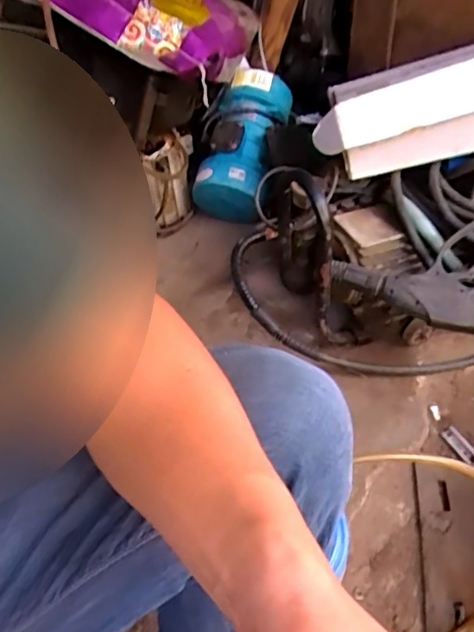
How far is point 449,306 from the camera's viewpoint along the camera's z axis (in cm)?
74.4

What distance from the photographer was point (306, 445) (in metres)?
0.34

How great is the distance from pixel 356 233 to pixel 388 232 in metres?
0.05

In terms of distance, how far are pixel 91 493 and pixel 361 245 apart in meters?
0.59

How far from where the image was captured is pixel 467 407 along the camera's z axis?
853 mm

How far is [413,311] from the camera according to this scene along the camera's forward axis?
763 mm

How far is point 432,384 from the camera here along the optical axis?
2.879ft

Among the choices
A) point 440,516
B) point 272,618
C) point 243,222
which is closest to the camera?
point 272,618

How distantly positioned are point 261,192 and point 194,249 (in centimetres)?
21.7

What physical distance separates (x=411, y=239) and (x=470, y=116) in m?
0.18

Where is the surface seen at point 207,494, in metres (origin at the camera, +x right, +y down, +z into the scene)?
(-0.012, 0.075, 0.234)

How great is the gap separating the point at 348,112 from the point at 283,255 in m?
0.24

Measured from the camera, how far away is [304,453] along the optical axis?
13.33 inches

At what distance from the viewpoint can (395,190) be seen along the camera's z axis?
0.88m

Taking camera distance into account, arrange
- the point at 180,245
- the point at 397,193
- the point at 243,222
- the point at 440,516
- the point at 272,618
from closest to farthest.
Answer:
the point at 272,618 → the point at 440,516 → the point at 397,193 → the point at 243,222 → the point at 180,245

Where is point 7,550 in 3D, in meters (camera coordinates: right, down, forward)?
(-0.144, 0.147, 0.347)

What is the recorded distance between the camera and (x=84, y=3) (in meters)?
0.89

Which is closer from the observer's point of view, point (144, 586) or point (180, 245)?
point (144, 586)

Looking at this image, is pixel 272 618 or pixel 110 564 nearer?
pixel 272 618

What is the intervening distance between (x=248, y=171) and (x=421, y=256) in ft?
1.37

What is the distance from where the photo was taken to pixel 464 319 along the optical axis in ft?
2.41

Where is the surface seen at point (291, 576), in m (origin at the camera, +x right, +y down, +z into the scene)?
(0.019, 0.090, 0.191)

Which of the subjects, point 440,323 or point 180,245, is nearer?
point 440,323
